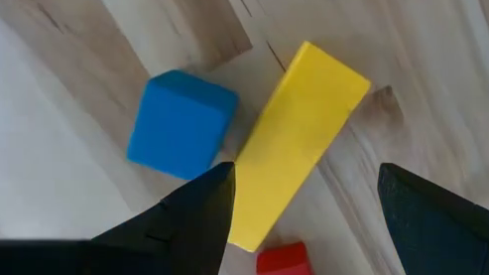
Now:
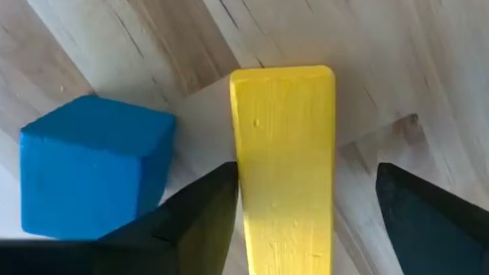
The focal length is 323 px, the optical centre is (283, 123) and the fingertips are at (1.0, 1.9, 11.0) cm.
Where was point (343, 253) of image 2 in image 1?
[335, 207]
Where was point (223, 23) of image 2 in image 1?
[241, 13]
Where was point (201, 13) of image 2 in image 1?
[225, 5]
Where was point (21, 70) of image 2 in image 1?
[90, 49]
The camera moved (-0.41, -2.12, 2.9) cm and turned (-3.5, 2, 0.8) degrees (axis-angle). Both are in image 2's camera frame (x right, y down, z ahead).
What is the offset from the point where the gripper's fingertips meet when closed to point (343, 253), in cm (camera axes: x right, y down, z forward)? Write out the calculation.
Same point in image 1: (335, 207)
Lens distortion: small
Without the rotation = (335, 207) rotated by (3.5, -2, -0.8) degrees = (324, 185)
Disparity in y = 185 - 253 = -68 px
Pixels from centre = 185 - 123 = 62 px
Depth = (focal length · move down - pixels from centre · move ahead) / disparity = (323 · (-2.12) - 62 · 2.9) / (-68) = (-684.76 - 179.8) / (-68) = -864.56 / (-68) = 12.7 cm
Right of the camera = (x - centre x) · depth / focal length = (343 - 283) · 12.7 / 323 = 2.4 cm
Down from the camera = (y - centre y) · depth / focal length = (253 - 123) · 12.7 / 323 = 5.1 cm
Offset = (right, down, depth) - fingertips = (2.4, 5.1, 12.7) - (1.0, 1.9, 11.0) = (1.4, 3.2, 1.7) cm
Would closing now pinch that exact spot? no
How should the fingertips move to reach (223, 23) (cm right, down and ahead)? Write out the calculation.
Same point in image 1: (241, 13)
Lens distortion: small
Without the rotation = (241, 13) rotated by (3.5, -2, -0.8) degrees = (227, -9)
Disparity in y = -9 - 23 = -32 px
Pixels from centre = -9 - 123 = -132 px
Depth = (focal length · move down - pixels from centre · move ahead) / disparity = (323 · (-2.12) - (-132) · 2.9) / (-32) = (-684.76 - (-382.8)) / (-32) = -301.96 / (-32) = 9.4 cm
Right of the camera = (x - centre x) · depth / focal length = (223 - 283) · 9.4 / 323 = -1.7 cm
Down from the camera = (y - centre y) · depth / focal length = (23 - 123) · 9.4 / 323 = -2.9 cm
Offset = (right, down, depth) - fingertips = (-1.7, -2.9, 9.4) - (1.0, 1.9, 11.0) = (-2.7, -4.8, -1.6) cm
Would closing now pinch that exact spot? no
